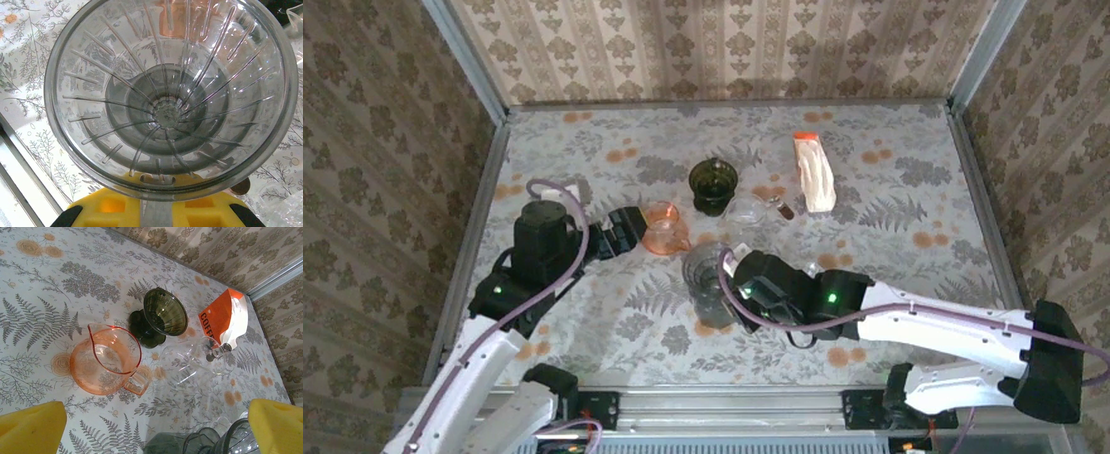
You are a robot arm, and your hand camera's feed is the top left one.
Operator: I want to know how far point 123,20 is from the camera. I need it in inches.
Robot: 4.0in
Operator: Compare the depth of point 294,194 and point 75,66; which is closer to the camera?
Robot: Point 75,66
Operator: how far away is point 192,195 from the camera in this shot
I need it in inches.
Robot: 2.5in
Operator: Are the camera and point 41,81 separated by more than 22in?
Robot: Nope
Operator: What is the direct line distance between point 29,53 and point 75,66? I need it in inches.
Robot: 11.1in
